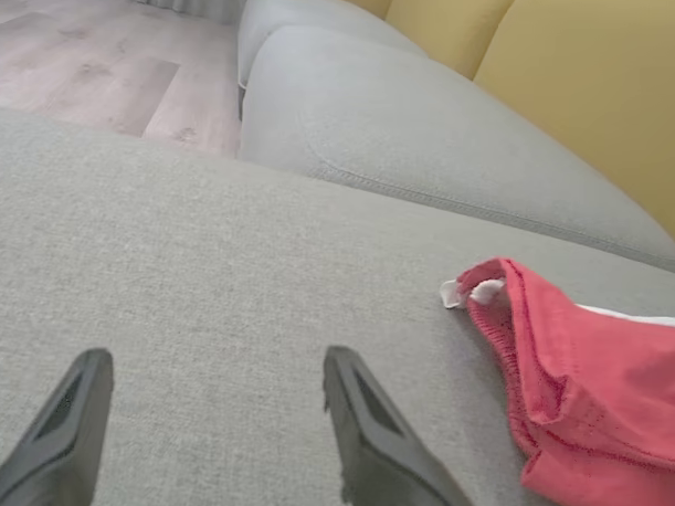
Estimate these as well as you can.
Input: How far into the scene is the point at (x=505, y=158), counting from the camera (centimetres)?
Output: 80.9cm.
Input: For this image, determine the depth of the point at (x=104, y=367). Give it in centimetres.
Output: 9.0cm.
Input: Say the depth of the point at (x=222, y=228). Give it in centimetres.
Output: 32.3cm.
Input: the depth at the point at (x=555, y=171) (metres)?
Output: 0.841m.
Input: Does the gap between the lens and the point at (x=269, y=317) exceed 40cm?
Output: No.
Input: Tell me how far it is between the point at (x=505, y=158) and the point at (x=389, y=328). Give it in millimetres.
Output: 580mm.
